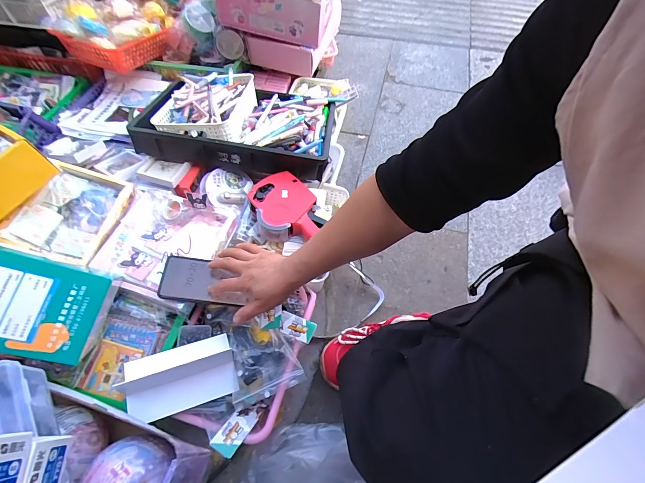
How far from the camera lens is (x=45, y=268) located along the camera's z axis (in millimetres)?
427

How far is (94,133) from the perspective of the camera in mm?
839

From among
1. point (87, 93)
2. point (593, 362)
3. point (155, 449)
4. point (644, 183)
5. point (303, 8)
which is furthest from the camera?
point (87, 93)

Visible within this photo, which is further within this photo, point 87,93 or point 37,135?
point 87,93

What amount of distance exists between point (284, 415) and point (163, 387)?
0.687ft

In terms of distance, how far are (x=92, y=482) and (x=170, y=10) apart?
1.144m

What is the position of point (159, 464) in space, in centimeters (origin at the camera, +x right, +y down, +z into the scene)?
(-16.8, 23.0, 33.2)

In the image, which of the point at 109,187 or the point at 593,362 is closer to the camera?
the point at 593,362

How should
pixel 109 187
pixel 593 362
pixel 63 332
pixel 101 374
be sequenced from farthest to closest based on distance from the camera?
pixel 109 187, pixel 101 374, pixel 63 332, pixel 593 362

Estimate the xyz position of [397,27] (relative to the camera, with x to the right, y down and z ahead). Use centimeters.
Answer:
(29.7, -85.5, 129.0)

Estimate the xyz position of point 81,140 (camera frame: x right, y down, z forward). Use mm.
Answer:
(-615, -258, 821)

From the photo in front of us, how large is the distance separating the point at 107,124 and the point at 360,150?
694mm

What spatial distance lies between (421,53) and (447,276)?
90.5 cm

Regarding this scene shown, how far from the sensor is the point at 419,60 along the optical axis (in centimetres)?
117.0

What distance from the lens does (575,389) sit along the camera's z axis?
0.675ft

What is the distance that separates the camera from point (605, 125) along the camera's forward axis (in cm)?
16.2

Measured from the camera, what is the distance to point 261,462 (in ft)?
1.658

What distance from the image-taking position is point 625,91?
15.1cm

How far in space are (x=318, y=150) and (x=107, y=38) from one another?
619mm

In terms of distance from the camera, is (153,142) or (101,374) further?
(153,142)

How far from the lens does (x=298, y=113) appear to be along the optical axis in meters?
0.814

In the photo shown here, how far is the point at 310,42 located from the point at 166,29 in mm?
422

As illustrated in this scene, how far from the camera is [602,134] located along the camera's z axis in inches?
6.51
